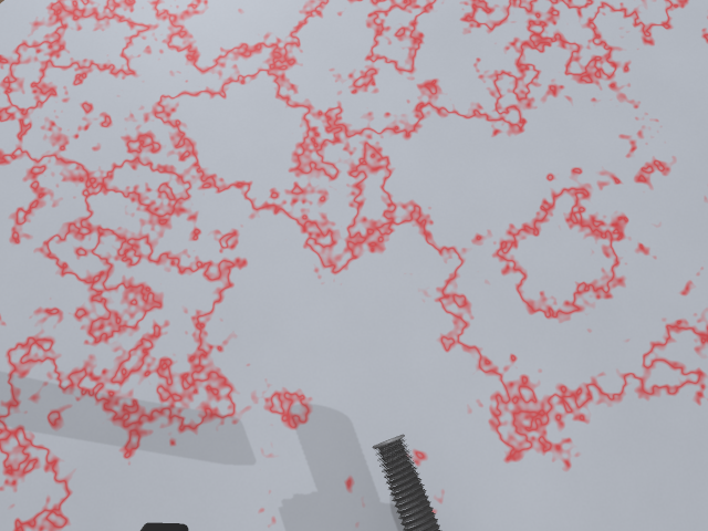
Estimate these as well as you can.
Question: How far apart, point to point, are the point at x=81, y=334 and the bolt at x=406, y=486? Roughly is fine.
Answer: 11 centimetres

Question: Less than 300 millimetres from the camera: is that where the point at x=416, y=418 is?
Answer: yes

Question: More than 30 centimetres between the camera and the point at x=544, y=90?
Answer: no

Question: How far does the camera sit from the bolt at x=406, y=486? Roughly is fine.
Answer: 18 centimetres

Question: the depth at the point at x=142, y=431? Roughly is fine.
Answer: 20 centimetres

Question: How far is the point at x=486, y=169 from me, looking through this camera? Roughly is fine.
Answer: 22 centimetres

